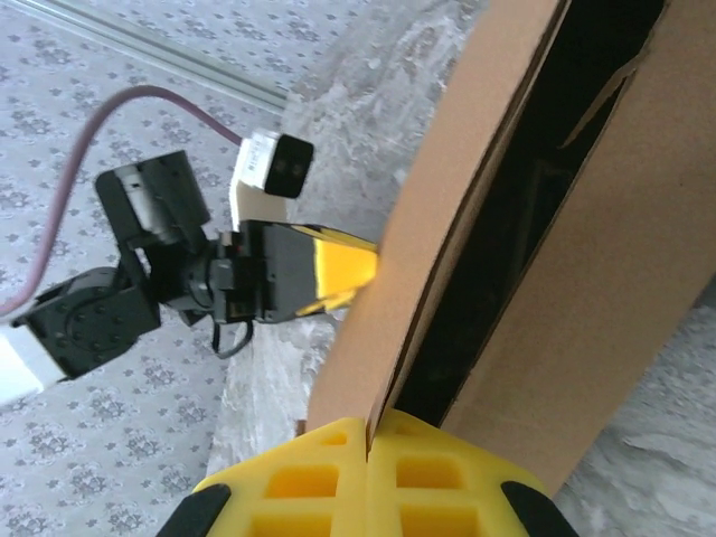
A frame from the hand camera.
Could you estimate how far the point at x=151, y=260 is from the camera?
=> 327 millimetres
Depth comparison between the point at x=177, y=275 and the point at x=304, y=101: which is farther?
=> the point at x=304, y=101
Need to know the nearer one: the point at x=689, y=421 or the point at x=288, y=169.
=> the point at x=689, y=421
